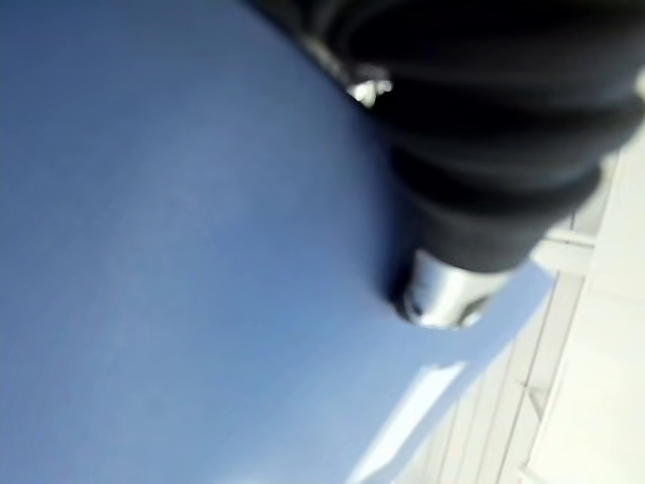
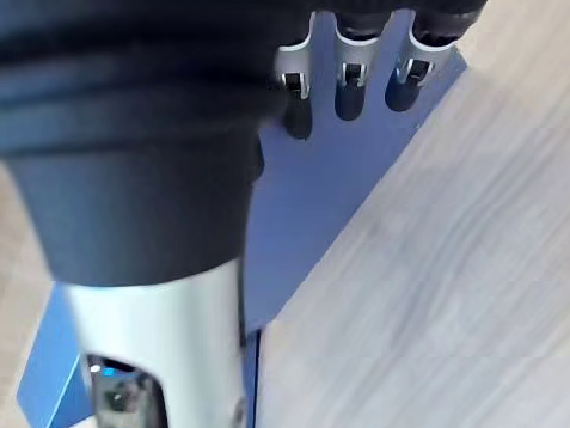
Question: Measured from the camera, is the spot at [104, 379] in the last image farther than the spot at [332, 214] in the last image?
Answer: No.

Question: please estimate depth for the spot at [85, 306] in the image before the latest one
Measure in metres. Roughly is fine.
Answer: 0.06 m.

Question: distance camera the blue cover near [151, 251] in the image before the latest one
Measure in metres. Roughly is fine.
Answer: 0.06 m.

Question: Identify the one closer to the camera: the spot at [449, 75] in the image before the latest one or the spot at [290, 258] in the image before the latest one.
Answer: The spot at [449, 75] in the image before the latest one.

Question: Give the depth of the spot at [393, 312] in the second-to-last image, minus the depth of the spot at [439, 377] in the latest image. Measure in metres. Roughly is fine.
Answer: -0.10 m.

